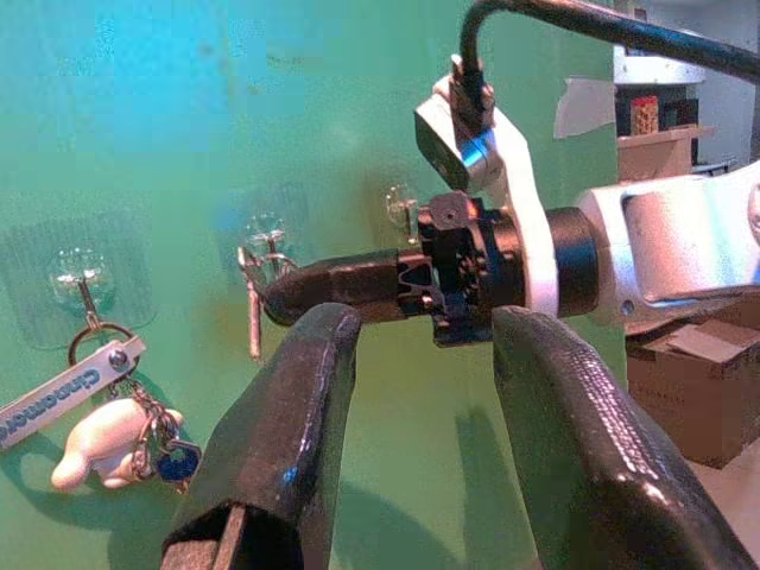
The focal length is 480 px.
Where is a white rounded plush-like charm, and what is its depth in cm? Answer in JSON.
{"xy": [108, 441], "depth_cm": 20.7}
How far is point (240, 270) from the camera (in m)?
0.257
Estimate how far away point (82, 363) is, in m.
0.207
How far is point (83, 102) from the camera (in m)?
0.215
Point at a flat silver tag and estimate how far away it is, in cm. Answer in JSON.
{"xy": [65, 392], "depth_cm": 20.5}
